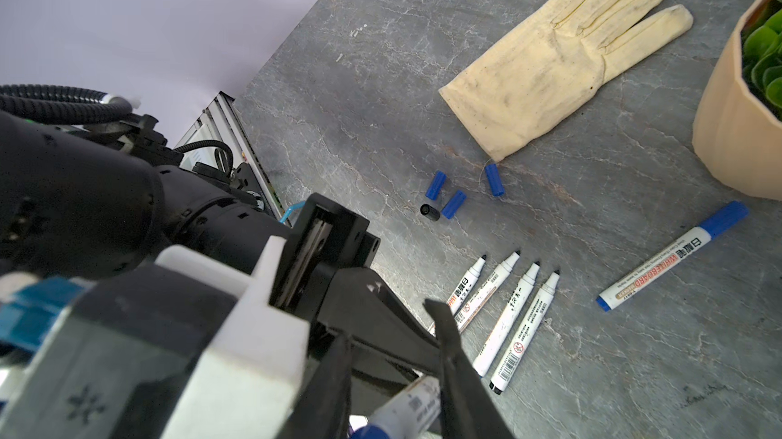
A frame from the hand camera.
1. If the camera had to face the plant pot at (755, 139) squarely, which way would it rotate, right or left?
Right
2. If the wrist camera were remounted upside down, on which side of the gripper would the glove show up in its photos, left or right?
Left
